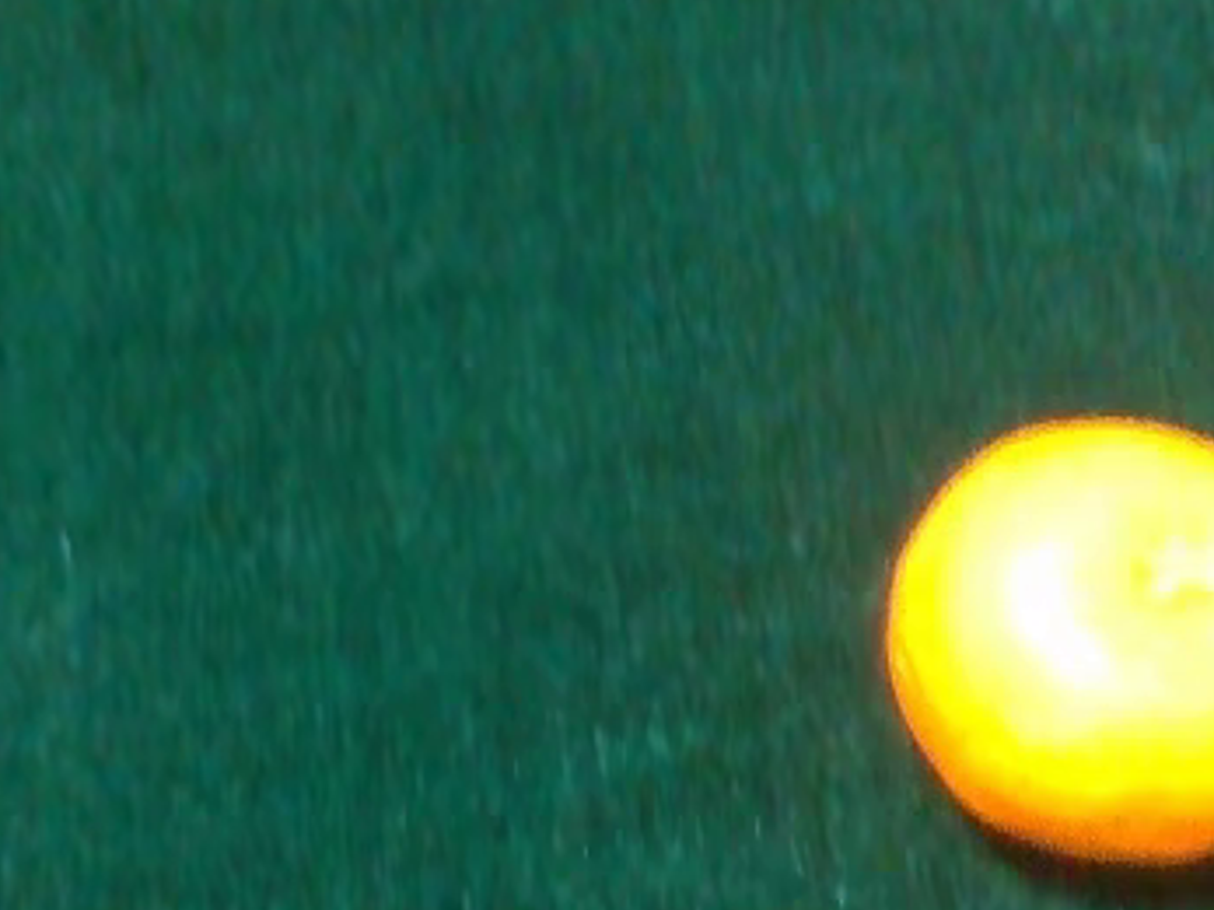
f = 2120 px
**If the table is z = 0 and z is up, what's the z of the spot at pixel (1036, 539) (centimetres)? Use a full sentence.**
Relative to the table, the height of the spot at pixel (1036, 539) is 5.2 centimeters.

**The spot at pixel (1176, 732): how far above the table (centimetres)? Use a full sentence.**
Relative to the table, the height of the spot at pixel (1176, 732) is 5.1 centimeters.

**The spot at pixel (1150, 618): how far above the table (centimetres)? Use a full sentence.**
Measured up from the table, the spot at pixel (1150, 618) is at 5.5 centimeters.

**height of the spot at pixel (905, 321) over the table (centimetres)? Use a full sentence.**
The spot at pixel (905, 321) is 0.0 centimeters above the table.

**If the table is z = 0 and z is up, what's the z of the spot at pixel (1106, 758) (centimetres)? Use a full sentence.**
The spot at pixel (1106, 758) is 4.7 centimeters above the table.

